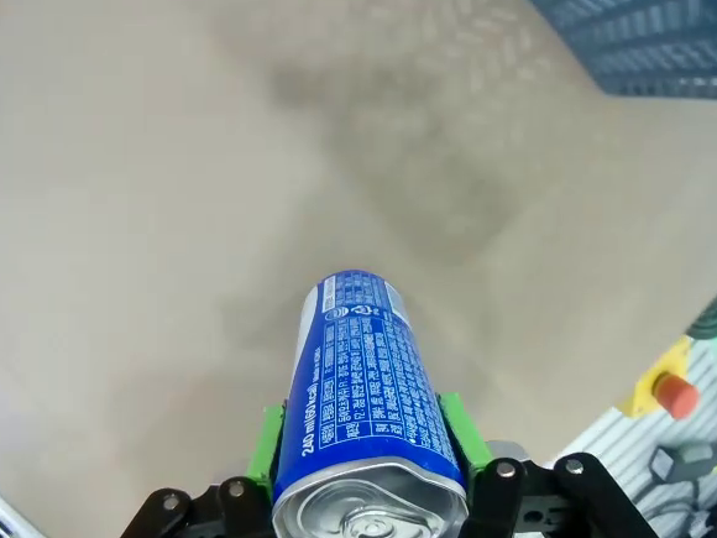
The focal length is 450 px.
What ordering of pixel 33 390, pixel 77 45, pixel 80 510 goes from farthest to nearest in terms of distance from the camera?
pixel 80 510, pixel 33 390, pixel 77 45

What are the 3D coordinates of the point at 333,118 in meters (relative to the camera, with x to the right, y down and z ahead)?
(-0.013, -0.076, 0.216)

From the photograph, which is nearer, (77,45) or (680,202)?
(77,45)

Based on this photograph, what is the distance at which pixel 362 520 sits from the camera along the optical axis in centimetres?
9.6

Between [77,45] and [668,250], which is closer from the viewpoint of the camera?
[77,45]

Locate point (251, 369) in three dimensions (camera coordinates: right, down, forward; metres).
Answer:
(-0.060, 0.056, 0.242)

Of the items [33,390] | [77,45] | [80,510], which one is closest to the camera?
[77,45]

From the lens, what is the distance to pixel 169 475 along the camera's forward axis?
0.255m

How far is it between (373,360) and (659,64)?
184 millimetres

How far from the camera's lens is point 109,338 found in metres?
0.231

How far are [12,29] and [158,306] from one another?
0.199 metres

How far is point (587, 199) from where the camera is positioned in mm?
236

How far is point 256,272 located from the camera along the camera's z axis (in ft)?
0.755

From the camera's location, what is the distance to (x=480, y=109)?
0.221 meters

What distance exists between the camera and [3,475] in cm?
24.7

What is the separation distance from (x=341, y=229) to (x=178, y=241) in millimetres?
86

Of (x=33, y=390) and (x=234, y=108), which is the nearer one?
(x=234, y=108)

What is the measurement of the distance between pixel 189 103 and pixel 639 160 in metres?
0.260

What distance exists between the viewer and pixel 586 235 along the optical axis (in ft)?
0.790

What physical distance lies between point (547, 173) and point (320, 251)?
0.433ft

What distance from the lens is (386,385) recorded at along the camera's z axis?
0.395 ft

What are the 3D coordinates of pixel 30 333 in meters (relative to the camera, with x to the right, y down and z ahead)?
(-0.205, 0.037, 0.225)

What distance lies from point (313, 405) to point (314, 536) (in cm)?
3.5
